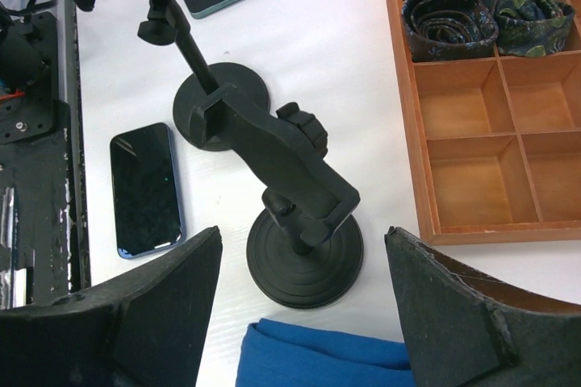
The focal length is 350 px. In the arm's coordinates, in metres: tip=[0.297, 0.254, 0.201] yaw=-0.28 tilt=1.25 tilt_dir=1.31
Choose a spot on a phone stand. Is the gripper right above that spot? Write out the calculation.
Phone stand: at (294, 173)
Where the gripper would land: (304, 234)
Gap right in the image ≈ -0.003 m
Gap up in the image ≈ 0.022 m
Image right, in the arm's axes = (cos(yaw), sin(yaw)) = (cos(-0.28), sin(-0.28)) = (0.961, -0.276)
Image up, in the arm's axes = (-sin(yaw), cos(yaw)) = (0.276, 0.961)
Move = gap right × image right + gap up × image up = -0.003 × (0.961, -0.276) + 0.022 × (0.276, 0.961) = (0.003, 0.022) m
Target = tip + move = (0.297, 0.254) + (0.003, 0.022) = (0.300, 0.276) m
Distance to move = √(0.003² + 0.022²) = 0.022 m
Lined up (within 0.02 m)? 0.022 ≥ 0.02, so no
